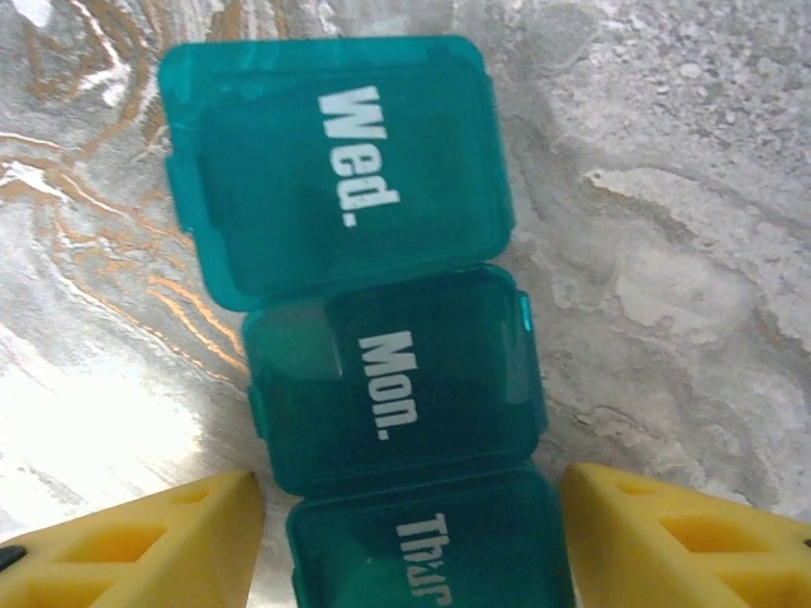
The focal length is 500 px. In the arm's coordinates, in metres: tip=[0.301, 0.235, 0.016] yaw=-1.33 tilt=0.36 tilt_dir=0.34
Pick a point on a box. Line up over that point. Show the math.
Box: at (369, 318)
Going straight down, the gripper lands at: (412, 491)
Error right in the image ≈ -0.005 m
Error up in the image ≈ 0.036 m
Image right, in the arm's axes = (cos(yaw), sin(yaw)) = (cos(-1.33), sin(-1.33)) = (0.238, -0.971)
Image up, in the arm's axes = (-sin(yaw), cos(yaw)) = (0.971, 0.238)
Move = error right × image right + error up × image up = -0.005 × (0.238, -0.971) + 0.036 × (0.971, 0.238) = (0.034, 0.013) m
Target = tip + move = (0.301, 0.235) + (0.034, 0.013) = (0.335, 0.248) m
Length of the move = √(0.034² + 0.013²) = 0.036 m
Lined up before moving (within 0.02 m)? 0.036 ≥ 0.02, so no
